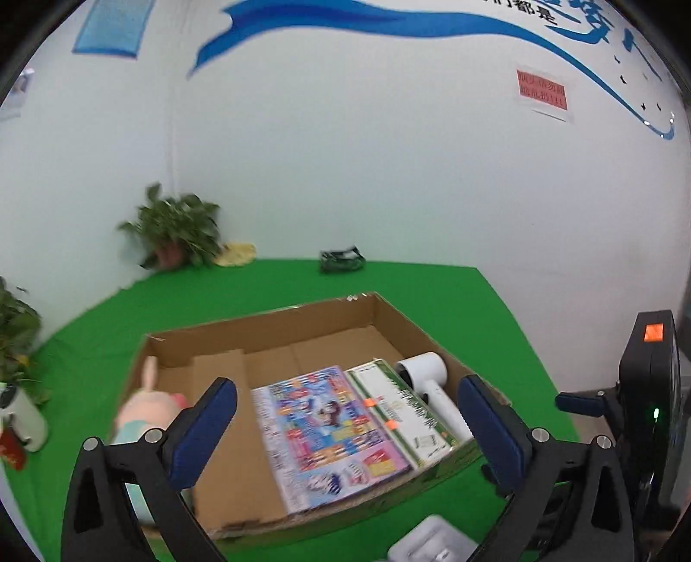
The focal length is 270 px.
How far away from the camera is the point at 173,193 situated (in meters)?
0.99

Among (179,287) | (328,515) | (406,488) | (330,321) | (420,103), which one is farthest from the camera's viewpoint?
(179,287)

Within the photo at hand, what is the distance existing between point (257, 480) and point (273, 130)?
1035 mm

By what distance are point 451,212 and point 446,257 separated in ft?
0.54

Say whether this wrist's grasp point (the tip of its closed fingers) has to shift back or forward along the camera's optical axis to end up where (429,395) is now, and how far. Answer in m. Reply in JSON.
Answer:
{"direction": "forward", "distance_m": 0.184}

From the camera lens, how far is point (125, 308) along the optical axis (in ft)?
2.37

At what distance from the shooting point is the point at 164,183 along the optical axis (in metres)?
0.95

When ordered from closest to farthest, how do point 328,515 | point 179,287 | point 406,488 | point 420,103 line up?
point 328,515, point 406,488, point 420,103, point 179,287

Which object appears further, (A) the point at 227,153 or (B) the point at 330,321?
(A) the point at 227,153

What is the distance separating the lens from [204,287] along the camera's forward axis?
86.1cm

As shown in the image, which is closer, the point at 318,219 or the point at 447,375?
the point at 447,375

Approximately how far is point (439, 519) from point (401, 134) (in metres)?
0.98

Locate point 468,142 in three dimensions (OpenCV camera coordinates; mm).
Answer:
(427, -547, 728)

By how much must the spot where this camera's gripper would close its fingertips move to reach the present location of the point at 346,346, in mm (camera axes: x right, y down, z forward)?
(3, 43, 337)

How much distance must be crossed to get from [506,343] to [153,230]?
1187 millimetres

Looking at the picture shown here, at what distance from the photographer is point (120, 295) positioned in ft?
2.68

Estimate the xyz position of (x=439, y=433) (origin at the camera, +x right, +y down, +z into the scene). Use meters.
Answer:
(0.106, 0.147, 0.258)

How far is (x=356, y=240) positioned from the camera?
95.1 centimetres

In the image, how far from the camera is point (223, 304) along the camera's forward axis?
0.73 meters

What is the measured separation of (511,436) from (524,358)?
51.5 cm

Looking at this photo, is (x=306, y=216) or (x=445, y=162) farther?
(x=306, y=216)

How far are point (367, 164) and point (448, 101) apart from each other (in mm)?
387

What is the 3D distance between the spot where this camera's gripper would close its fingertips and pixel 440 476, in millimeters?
222

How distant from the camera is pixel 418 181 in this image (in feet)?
2.70

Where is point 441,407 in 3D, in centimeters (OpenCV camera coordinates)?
(11.9, 13.0, 29.5)

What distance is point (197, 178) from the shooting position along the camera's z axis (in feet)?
3.11

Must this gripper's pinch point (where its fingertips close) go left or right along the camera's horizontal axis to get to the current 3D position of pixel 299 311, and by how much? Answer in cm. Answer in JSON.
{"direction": "left", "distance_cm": 7.6}
